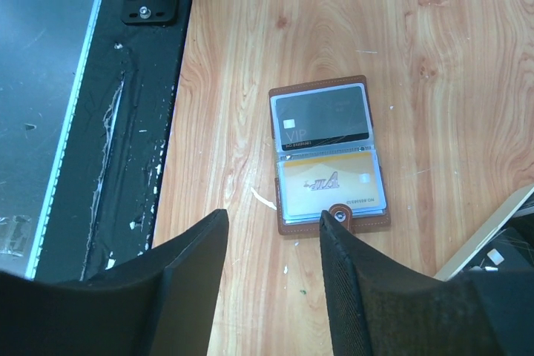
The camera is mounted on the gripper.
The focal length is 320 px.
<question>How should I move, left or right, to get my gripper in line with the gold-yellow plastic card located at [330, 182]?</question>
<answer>right</answer>
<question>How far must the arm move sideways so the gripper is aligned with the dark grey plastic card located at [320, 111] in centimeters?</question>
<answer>right: 4.2</answer>
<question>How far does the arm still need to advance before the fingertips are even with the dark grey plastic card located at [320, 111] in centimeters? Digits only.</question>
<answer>17.2</answer>
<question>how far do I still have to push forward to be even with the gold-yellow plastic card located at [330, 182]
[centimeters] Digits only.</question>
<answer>11.0</answer>
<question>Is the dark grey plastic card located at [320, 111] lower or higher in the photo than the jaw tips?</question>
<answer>higher</answer>
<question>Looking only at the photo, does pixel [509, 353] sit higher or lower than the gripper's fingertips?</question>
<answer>lower</answer>
